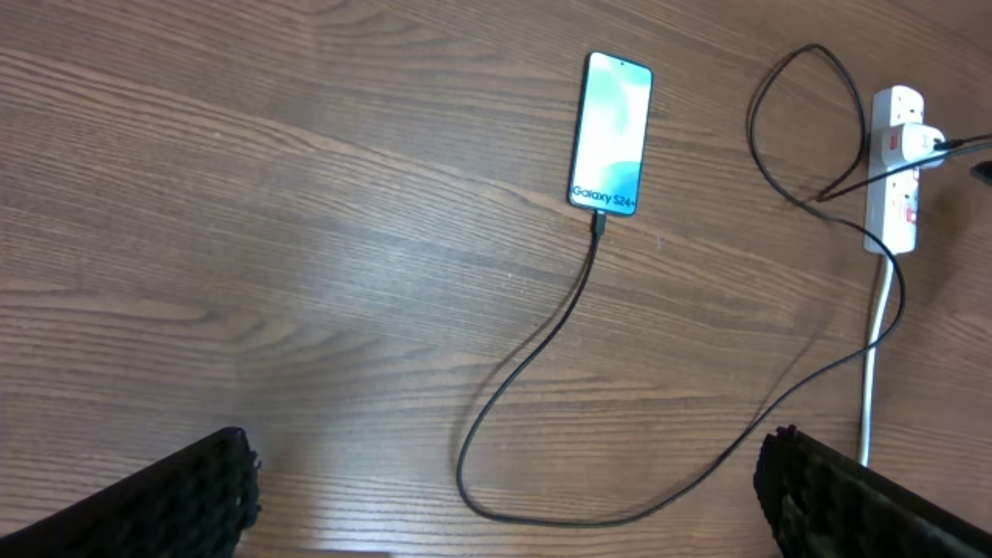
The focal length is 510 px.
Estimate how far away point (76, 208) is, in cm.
36.9
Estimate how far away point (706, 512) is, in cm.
55.0
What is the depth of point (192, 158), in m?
0.393
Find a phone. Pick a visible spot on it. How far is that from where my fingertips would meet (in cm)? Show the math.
Where the fingertips would meet: at (492, 458), depth ≈ 9.5 cm
Phone: at (611, 134), depth ≈ 50.1 cm
Ahead = object depth - fingertip depth = 50.1 - 9.5 = 40.6 cm
Right of the fingertips ≈ 11.4 cm
Down from the fingertips ≈ -17.9 cm
Straight-line distance = sqrt(ahead^2 + right^2 + down^2) = sqrt(40.6^2 + 11.4^2 + (-17.9)^2) = 45.8 cm
